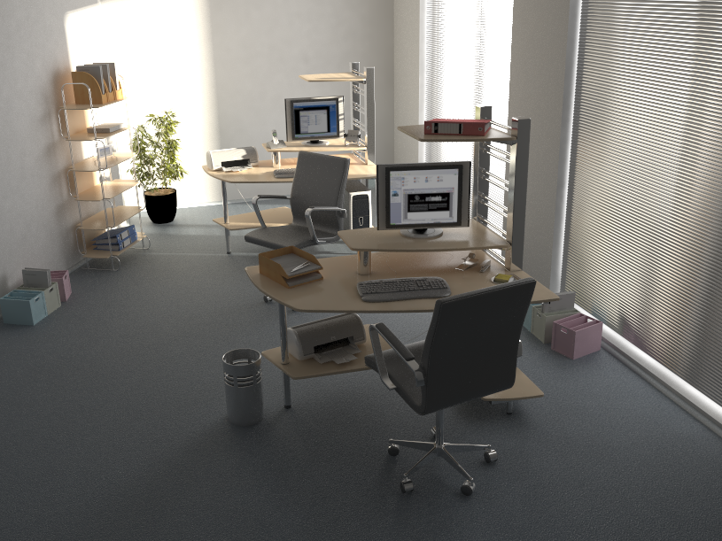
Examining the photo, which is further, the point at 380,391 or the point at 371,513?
the point at 380,391

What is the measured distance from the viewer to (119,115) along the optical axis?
795 cm

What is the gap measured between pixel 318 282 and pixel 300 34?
185 inches

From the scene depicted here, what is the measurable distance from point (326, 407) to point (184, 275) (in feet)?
8.17

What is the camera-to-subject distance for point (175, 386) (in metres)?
4.69

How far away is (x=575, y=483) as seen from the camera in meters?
3.76

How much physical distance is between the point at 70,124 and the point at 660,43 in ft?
14.8

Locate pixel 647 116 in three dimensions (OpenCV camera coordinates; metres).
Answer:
(1.63, -0.88, 4.55)

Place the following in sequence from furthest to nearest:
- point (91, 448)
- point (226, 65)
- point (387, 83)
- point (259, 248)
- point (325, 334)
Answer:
point (387, 83)
point (226, 65)
point (259, 248)
point (325, 334)
point (91, 448)

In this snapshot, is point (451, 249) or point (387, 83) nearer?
point (451, 249)

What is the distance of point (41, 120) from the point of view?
20.0 ft

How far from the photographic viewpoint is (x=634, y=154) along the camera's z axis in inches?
185

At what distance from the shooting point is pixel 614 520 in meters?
3.51

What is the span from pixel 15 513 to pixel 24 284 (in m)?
2.61

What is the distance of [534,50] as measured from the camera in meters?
5.57

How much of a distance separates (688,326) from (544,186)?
1620 millimetres

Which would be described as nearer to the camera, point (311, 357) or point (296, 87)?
point (311, 357)

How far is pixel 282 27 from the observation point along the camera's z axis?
8.11m

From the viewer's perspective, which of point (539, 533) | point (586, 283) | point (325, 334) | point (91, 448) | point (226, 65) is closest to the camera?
point (539, 533)

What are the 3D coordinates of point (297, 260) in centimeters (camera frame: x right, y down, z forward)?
(-36, -5, 436)

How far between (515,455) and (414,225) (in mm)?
1346

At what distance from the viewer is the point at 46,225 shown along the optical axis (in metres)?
6.23

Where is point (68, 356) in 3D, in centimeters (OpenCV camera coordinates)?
(-192, 56, 508)
